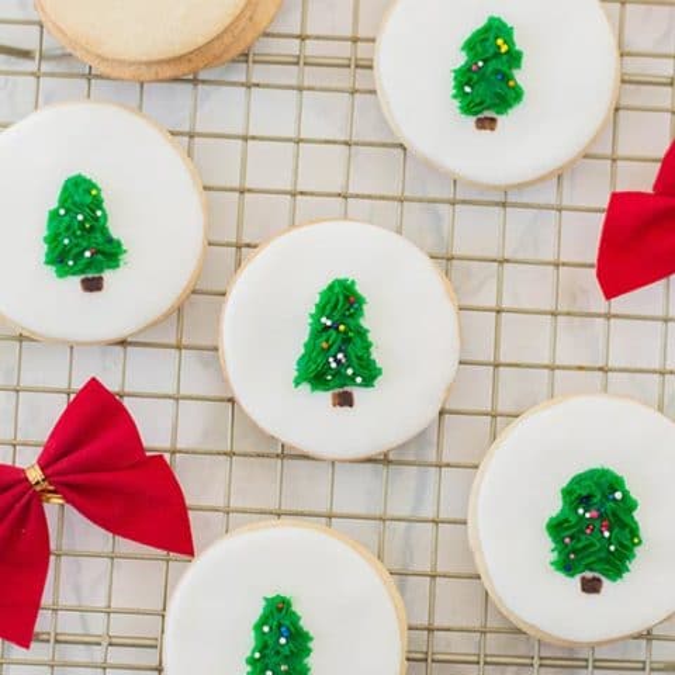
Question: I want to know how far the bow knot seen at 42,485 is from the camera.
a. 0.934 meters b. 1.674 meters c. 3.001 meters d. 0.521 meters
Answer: d

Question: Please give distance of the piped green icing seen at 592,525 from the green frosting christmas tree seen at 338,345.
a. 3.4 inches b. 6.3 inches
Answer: a

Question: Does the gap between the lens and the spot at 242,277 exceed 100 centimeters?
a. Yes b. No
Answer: b

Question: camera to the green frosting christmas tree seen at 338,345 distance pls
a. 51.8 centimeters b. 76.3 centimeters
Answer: a

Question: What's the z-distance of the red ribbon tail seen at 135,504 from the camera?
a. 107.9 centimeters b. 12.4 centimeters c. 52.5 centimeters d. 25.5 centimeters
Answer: c

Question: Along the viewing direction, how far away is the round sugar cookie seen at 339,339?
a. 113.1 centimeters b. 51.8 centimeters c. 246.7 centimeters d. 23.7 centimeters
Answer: b

